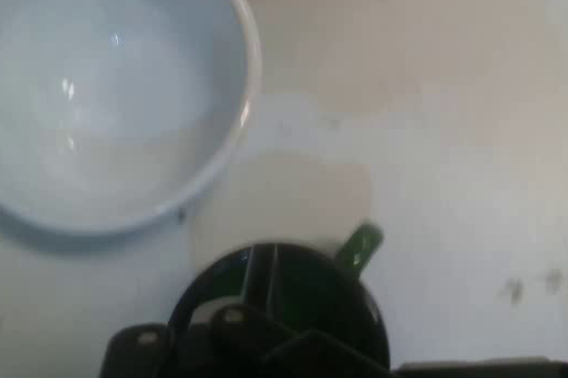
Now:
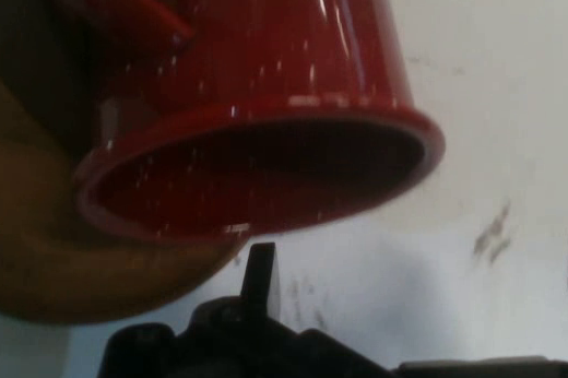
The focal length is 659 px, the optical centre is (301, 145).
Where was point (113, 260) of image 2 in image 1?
out of view
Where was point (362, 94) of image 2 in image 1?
out of view
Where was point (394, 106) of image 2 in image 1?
out of view
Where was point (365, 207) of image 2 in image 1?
out of view
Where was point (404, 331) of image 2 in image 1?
out of view
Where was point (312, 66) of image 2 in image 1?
out of view
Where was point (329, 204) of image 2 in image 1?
out of view
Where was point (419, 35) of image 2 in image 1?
out of view
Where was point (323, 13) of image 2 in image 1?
out of view
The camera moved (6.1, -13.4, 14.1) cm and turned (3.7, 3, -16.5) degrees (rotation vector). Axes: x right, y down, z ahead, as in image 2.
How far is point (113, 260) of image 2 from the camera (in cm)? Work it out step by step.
Match in image 1: out of view, so can't triangulate
Depth by eye ≈ 24.3 cm
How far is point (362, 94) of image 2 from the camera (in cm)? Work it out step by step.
Match in image 1: out of view, so can't triangulate
Depth by eye ≈ 14.3 cm
